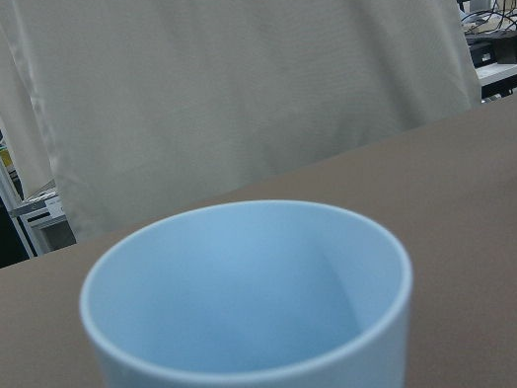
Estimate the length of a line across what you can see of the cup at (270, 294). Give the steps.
Physical size ≈ 9.2 cm
Opposite edges: (81, 294), (409, 294)
Size in the image = 409 - 81 = 328 px
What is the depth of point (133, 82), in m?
1.08
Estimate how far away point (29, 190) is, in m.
1.28
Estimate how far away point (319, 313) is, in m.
0.17
